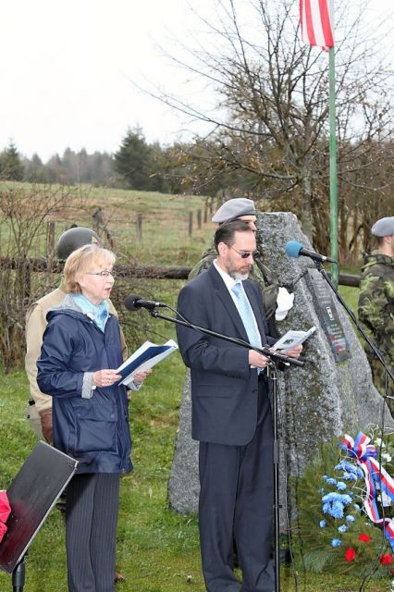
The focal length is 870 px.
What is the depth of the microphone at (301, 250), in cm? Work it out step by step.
Edge pixels: (289, 240), (335, 262)
Real size across the line of sight ≈ 25.6 cm
Size in pixels = √((335 - 289)² + (262 - 240)²) = 51 px
Depth = focal length × real size / size in pixels = 870 × 25.6 / 51 = 436.7 cm
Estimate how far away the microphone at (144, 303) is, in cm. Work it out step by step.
Edge pixels: (123, 304), (166, 304)
Real size across the line of sight ≈ 19.0 cm
Size in pixels = 166 - 123 = 43 px
Depth = focal length × real size / size in pixels = 870 × 19.0 / 43 = 384.4 cm
